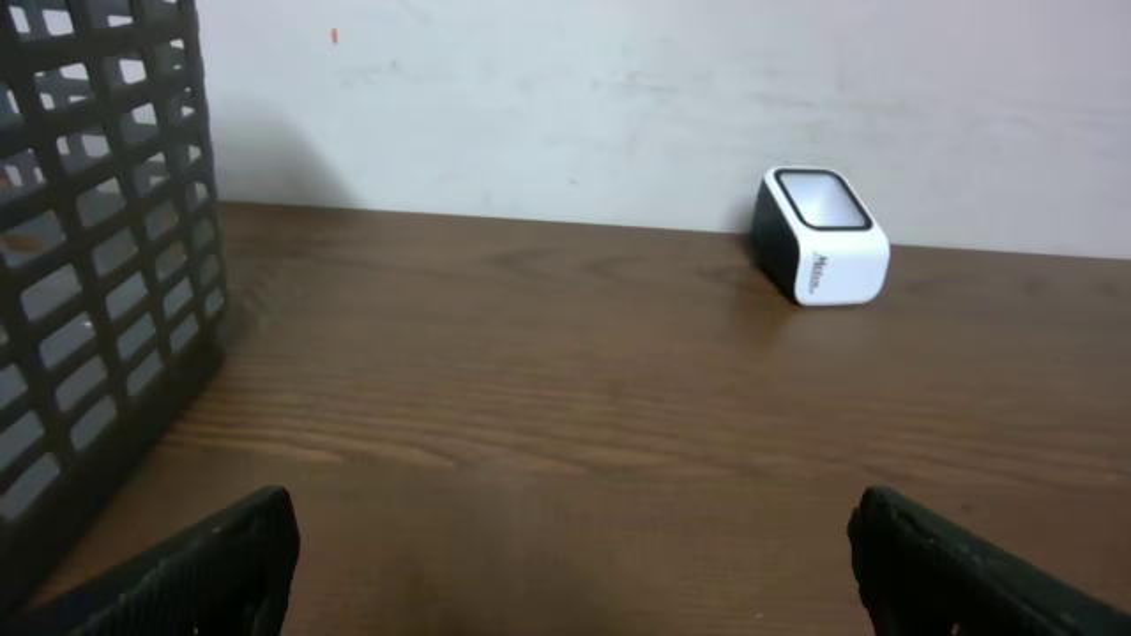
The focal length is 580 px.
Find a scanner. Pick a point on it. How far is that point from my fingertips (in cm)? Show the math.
Where the fingertips would meet: pixel (563, 522), depth: about 9.5 cm
Scanner: pixel (819, 237), depth: about 47.4 cm
Ahead = object depth - fingertip depth = 47.4 - 9.5 = 37.9 cm
Right of the fingertips: about 20.8 cm
Down from the fingertips: about -10.1 cm
Distance = sqrt(ahead^2 + right^2 + down^2) = sqrt(37.9^2 + 20.8^2 + (-10.1)^2) = 44.4 cm
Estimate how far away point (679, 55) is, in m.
0.511
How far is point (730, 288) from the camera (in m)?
0.522
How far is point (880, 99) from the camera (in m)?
0.537
